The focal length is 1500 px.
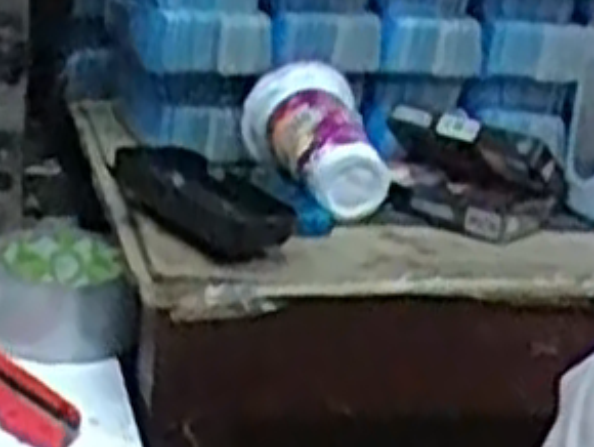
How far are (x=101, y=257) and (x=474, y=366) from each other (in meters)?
0.24

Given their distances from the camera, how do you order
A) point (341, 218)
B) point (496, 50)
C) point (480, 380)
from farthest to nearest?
point (496, 50) → point (341, 218) → point (480, 380)

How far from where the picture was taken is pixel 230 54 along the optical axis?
0.88m

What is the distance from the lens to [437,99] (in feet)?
3.05

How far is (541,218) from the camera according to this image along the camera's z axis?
0.85 metres

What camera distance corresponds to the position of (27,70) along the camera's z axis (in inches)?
35.50

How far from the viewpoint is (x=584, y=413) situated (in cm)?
41.5

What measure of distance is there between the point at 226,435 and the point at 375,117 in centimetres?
26.2

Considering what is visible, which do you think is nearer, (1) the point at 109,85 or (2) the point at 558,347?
(2) the point at 558,347

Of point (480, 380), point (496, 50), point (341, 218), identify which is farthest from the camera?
point (496, 50)

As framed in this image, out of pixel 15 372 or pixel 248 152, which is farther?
pixel 248 152

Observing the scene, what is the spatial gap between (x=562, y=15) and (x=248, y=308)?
13.43 inches

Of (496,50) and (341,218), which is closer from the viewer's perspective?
(341,218)

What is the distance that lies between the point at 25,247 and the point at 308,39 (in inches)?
8.17

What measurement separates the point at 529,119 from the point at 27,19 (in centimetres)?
31.3

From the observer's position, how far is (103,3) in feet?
3.27

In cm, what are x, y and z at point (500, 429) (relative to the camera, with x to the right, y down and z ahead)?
(10.2, 10.3, 75.7)

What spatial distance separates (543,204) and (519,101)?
10.3 centimetres

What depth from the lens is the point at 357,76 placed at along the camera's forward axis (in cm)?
91.1

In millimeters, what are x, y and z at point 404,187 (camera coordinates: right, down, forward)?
(62, -21, 865)

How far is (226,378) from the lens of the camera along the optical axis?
71.7 cm

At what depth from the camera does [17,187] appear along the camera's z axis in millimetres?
927

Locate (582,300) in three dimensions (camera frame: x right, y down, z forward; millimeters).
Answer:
(144, 39, 764)
